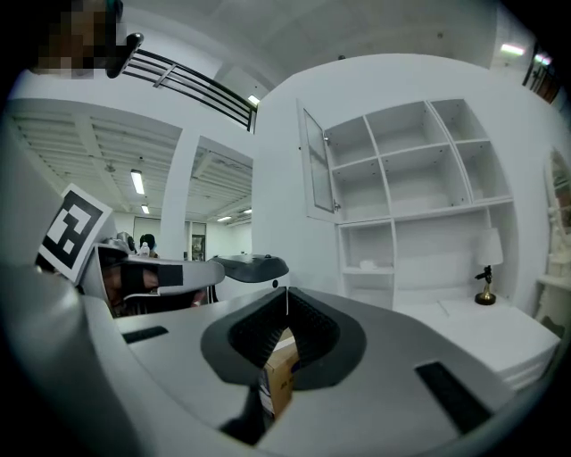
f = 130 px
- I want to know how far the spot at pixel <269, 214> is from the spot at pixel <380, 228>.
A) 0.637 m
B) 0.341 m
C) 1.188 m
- C)
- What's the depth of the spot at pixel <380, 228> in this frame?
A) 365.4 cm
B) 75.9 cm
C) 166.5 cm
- B)
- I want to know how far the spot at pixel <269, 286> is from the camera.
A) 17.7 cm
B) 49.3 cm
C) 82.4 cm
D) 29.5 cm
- C)
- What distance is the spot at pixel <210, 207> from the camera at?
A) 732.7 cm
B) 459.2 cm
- B)
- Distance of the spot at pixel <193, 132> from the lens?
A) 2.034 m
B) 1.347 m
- B)
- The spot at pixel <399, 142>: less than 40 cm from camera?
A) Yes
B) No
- B)
